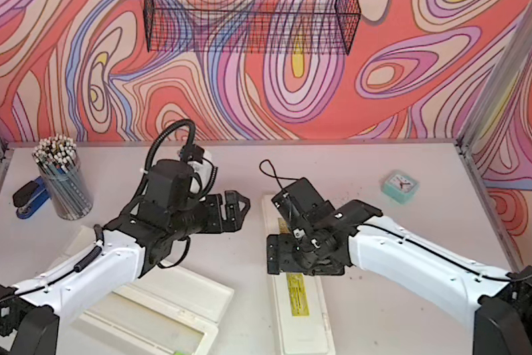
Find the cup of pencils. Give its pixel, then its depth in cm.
(57, 157), 95.3 cm
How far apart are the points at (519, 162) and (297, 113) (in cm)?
49.5
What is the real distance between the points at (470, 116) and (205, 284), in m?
0.81
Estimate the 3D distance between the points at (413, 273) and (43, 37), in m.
0.87
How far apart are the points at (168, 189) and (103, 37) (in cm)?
52.2
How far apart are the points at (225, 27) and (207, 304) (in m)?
0.57
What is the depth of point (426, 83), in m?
1.14
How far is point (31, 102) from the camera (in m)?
1.16
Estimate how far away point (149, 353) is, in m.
0.82
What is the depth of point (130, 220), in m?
0.68
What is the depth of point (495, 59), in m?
1.09
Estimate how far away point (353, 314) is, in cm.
93.0
